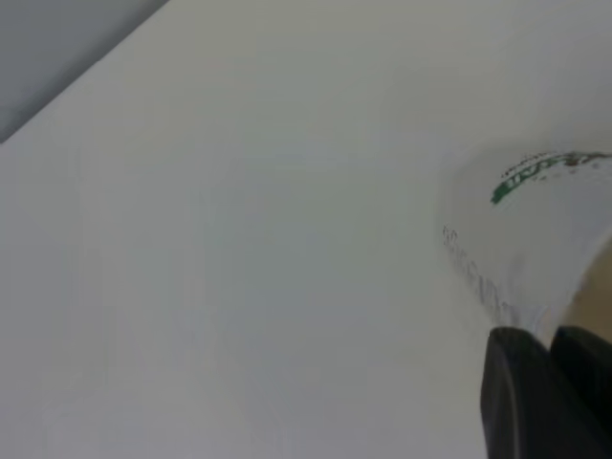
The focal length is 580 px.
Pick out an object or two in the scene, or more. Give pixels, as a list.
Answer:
- cup (522, 229)

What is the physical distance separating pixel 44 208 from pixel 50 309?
0.262 feet

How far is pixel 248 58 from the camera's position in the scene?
0.361 m

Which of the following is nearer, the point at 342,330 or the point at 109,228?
the point at 342,330

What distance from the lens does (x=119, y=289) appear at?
1.379ft

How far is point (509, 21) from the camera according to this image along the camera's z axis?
0.280 meters

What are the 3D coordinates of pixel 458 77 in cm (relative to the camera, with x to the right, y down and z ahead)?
(7.2, -7.9, 29.1)

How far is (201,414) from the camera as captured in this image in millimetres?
379

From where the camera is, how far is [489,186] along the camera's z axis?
0.283m

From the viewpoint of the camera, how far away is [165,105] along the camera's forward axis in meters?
0.400

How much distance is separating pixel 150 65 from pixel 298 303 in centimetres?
20.1

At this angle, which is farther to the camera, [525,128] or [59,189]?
[59,189]

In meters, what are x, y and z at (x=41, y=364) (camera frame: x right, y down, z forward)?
(-0.213, 0.101, 0.464)

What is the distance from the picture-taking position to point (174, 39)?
397 mm

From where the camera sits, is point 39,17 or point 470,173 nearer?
point 470,173

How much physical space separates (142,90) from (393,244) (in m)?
0.219

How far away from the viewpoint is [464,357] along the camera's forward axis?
289mm

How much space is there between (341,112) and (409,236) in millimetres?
80
